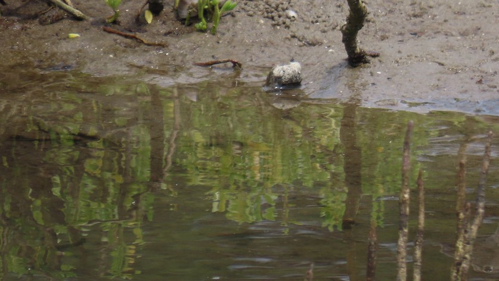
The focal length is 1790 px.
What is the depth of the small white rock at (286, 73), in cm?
1412.5
